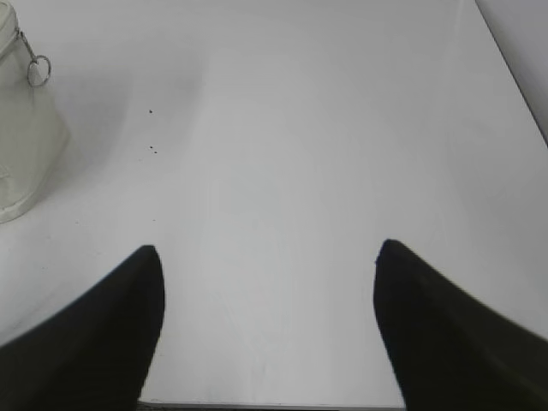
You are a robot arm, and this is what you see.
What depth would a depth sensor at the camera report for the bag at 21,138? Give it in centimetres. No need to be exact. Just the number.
35

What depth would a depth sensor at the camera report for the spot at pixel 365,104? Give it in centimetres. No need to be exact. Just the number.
47

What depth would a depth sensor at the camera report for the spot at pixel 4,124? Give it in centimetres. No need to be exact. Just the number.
33

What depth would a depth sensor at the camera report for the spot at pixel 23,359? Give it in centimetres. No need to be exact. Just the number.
7

